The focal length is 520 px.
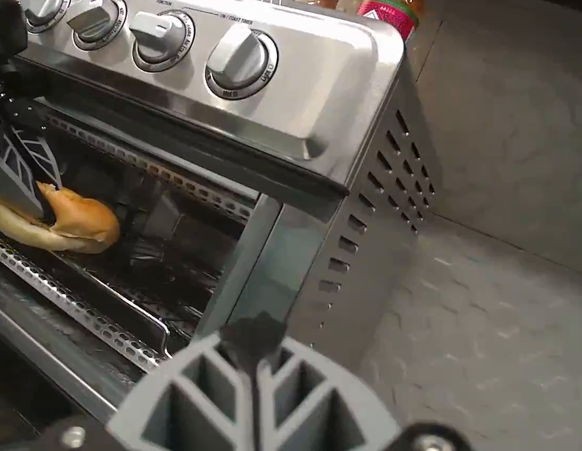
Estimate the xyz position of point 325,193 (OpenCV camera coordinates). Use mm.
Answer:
(21, -20, 311)

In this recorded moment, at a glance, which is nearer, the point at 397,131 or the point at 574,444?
the point at 397,131

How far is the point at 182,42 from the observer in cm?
34.4

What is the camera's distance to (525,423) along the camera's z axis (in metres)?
0.582

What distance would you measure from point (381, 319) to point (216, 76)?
0.402 m

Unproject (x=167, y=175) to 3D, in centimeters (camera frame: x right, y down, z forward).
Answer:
(-9.0, -3.7, 37.1)

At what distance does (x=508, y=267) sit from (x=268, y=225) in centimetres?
40.5

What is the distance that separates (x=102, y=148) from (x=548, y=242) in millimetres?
505

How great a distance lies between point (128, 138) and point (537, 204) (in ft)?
1.583

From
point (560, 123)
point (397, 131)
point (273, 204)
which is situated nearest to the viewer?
point (273, 204)

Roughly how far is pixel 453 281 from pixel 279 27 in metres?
0.422

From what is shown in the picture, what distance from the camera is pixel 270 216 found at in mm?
319

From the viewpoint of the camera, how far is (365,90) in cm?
30.3

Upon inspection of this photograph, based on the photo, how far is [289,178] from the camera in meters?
0.317

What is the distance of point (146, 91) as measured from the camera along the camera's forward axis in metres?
0.352

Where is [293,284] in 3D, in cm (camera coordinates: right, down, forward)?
(0.2, 3.5, 30.7)

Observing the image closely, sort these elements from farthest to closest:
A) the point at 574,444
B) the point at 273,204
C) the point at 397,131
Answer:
the point at 574,444
the point at 397,131
the point at 273,204

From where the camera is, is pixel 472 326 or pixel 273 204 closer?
pixel 273 204

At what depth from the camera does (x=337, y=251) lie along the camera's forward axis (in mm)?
336

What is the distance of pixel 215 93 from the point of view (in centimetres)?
32.7

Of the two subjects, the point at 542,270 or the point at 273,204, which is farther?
the point at 542,270

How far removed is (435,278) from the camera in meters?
0.642

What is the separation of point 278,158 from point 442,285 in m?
0.400
